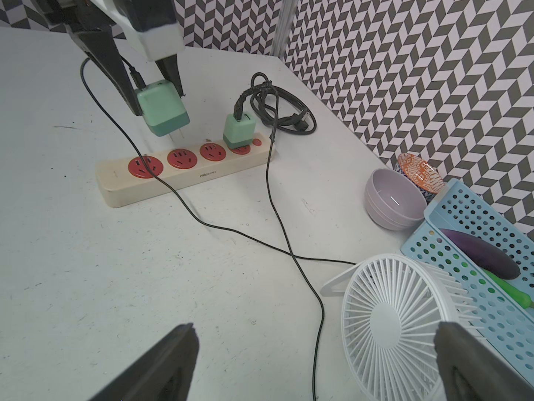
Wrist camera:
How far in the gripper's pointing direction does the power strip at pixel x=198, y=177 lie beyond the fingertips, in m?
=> 0.265 m
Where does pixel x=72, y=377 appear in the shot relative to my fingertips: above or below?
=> below
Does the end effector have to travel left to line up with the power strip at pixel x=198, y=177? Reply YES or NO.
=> YES
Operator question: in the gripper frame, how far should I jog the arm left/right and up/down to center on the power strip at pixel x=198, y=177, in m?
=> left 0.148 m, then down 0.062 m
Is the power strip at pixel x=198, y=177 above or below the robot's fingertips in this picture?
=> above
